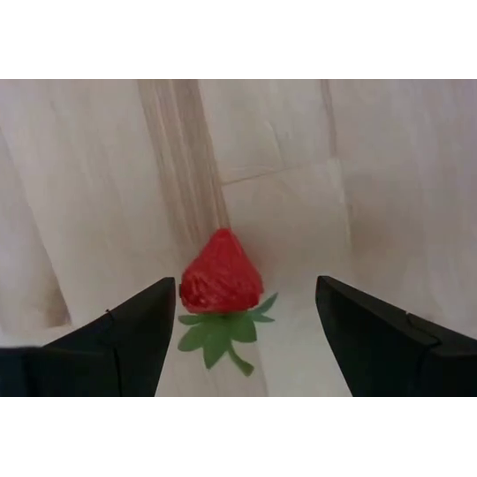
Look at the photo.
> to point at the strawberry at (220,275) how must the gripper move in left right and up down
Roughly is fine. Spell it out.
left: ten millimetres, up: eight millimetres
